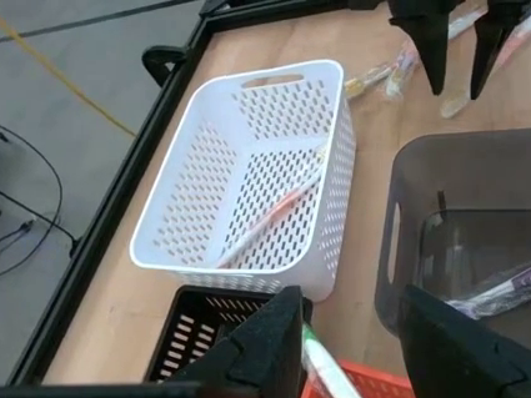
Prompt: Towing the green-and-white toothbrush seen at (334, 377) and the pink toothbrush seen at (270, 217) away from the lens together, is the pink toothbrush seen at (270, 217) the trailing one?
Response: No

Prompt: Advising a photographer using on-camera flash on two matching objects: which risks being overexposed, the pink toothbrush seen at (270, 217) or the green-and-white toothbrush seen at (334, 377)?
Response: The green-and-white toothbrush

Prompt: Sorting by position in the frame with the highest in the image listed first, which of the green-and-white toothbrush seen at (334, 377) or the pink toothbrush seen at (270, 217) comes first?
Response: The pink toothbrush

